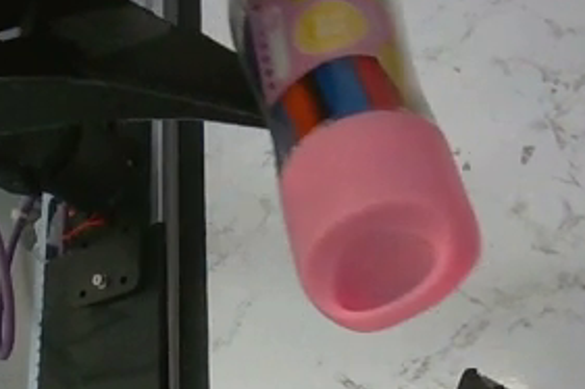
Test: the pink cap at <377, 213> width greater than 81 millimeters?
no

